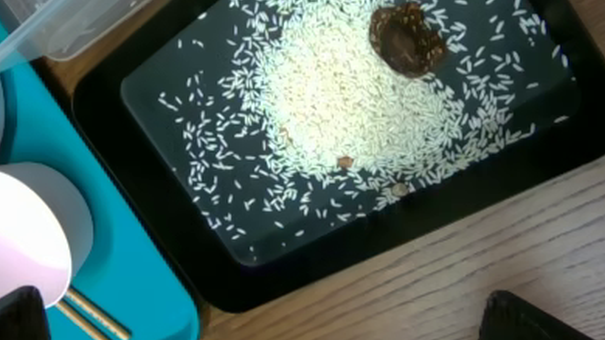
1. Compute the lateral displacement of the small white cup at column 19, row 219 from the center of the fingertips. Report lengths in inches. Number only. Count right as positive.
-8.0
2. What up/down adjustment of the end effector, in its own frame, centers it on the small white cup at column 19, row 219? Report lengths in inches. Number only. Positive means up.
-6.6
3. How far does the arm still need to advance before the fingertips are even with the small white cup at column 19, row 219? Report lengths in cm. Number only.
27.6
